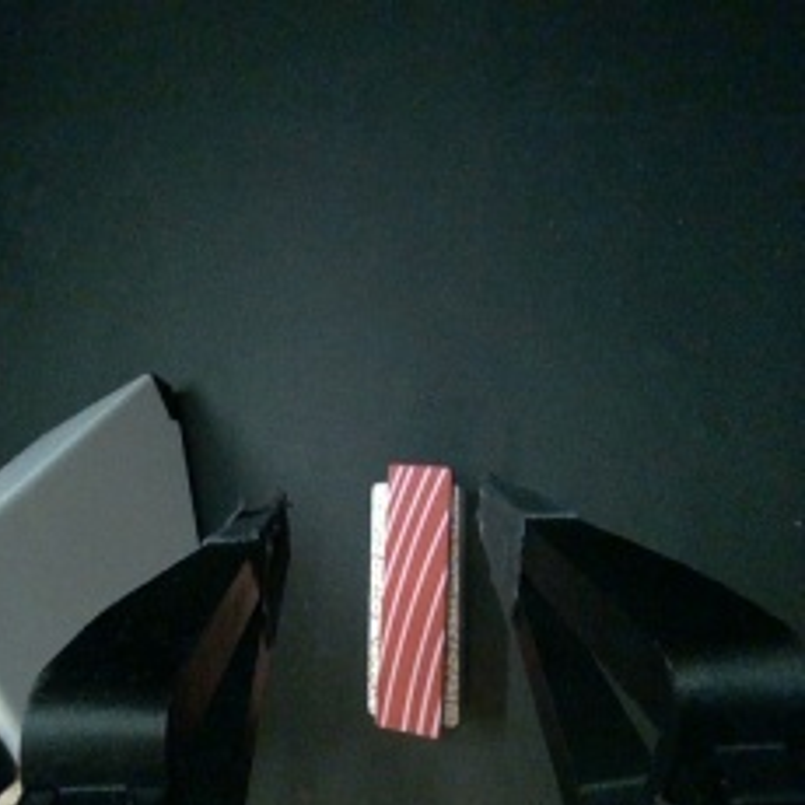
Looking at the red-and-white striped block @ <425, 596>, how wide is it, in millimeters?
20 mm.
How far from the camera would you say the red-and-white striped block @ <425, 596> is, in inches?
7.4 in.
